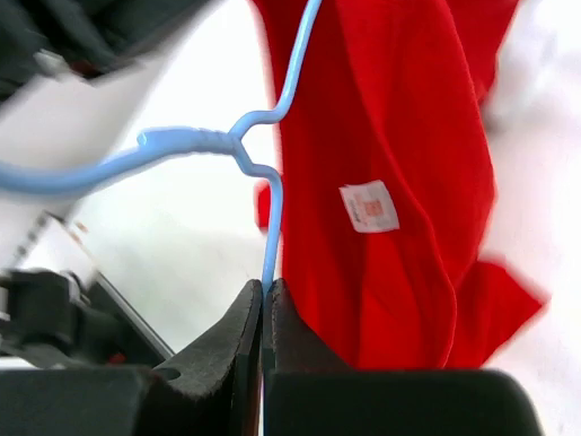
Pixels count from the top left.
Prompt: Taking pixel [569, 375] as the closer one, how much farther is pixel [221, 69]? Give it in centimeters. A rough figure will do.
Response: About 35 cm further away.

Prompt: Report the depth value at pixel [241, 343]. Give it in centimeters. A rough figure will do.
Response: Pixel [241, 343] sits about 9 cm away.

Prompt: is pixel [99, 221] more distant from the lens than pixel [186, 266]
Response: Yep

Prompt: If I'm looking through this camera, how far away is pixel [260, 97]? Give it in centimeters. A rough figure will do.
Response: That's 58 cm.

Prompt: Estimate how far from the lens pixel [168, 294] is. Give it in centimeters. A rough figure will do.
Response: Somewhere near 52 cm.

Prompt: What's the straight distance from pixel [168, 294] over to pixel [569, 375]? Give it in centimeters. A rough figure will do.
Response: Best guess: 40 cm.

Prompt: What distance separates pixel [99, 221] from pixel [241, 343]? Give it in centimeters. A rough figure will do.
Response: 63 cm or so.

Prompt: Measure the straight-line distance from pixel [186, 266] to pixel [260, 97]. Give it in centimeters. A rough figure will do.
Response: Looks like 23 cm.

